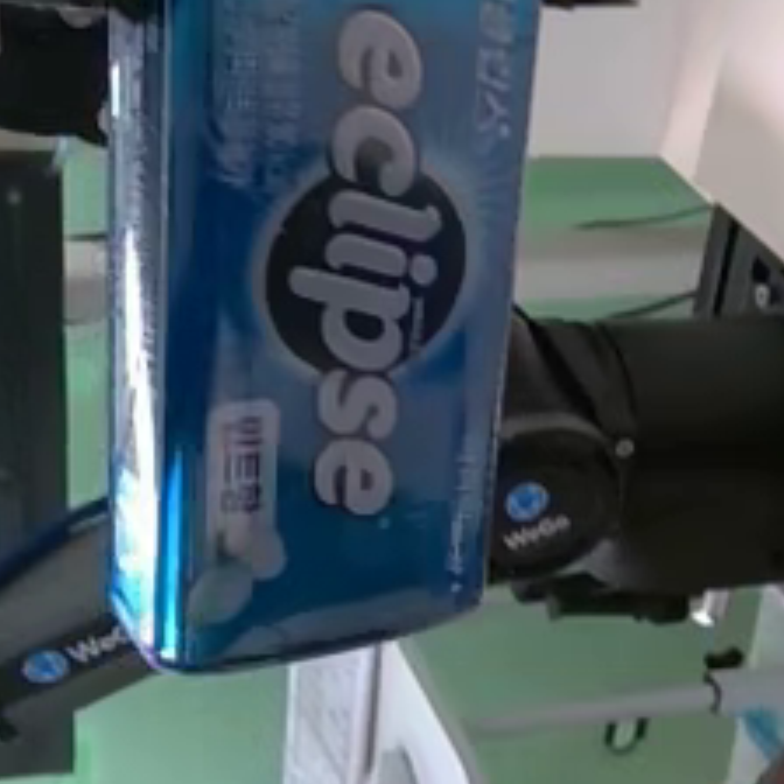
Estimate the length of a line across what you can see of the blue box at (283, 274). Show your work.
True span ~ 3.9 cm
Endpoints: (114, 259), (508, 296)
Apparent span = sqrt((508 - 114)**2 + (296 - 259)**2) = 396 px
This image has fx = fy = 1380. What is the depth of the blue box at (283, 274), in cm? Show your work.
Depth = focal length * true span / apparent span = 1380 * 3.9 / 396 = 13.6 cm
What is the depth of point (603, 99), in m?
0.835
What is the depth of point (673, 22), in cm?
79.0
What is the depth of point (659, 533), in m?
0.465
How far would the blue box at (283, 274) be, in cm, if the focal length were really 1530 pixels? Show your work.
Depth = focal length * true span / apparent span = 1530 * 3.9 / 396 = 15.1 cm
